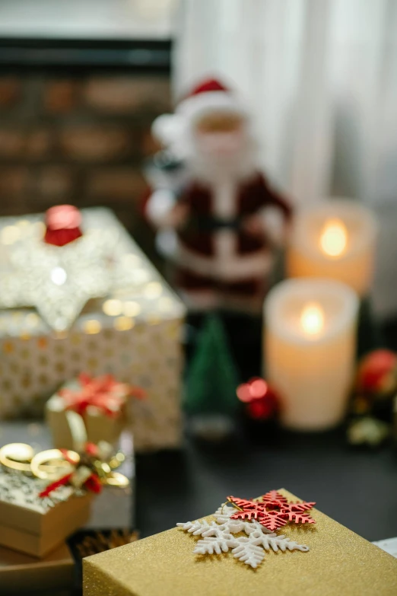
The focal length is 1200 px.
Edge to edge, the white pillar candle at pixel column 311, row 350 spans 0.08 meters.
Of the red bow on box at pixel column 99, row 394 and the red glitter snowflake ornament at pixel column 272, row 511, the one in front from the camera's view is the red glitter snowflake ornament.
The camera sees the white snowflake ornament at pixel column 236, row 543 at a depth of 0.72 meters.
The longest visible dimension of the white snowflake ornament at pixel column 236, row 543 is 0.08 meters.
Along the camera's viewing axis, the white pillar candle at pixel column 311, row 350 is 1.02 meters out.
